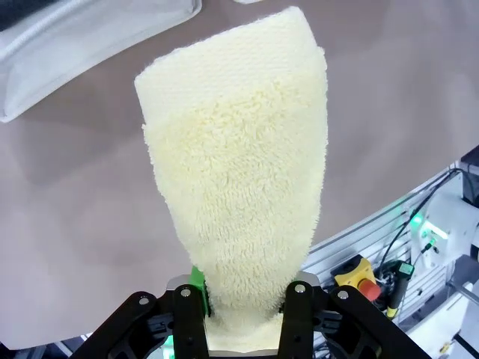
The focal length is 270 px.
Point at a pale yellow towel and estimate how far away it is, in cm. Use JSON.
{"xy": [236, 187], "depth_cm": 8.8}
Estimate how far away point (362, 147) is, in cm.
33.4
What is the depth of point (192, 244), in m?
0.101
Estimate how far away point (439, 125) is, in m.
0.354
